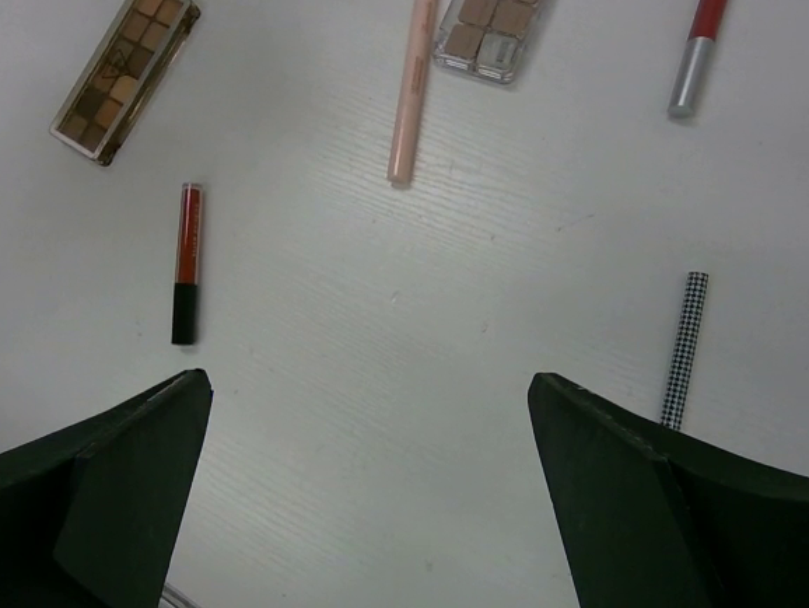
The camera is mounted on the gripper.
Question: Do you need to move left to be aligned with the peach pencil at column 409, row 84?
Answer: no

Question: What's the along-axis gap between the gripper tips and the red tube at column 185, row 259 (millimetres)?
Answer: approx. 164 millimetres

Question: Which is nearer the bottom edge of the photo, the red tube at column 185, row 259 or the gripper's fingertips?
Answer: the gripper's fingertips

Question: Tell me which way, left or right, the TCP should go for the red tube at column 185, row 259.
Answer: left

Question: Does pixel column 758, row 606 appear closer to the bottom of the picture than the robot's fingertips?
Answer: yes

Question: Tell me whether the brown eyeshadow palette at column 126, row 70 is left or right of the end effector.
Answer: left

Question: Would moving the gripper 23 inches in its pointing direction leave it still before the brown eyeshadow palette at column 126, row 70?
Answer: no

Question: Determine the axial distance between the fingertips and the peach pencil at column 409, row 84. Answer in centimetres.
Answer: approx. 23.0 centimetres

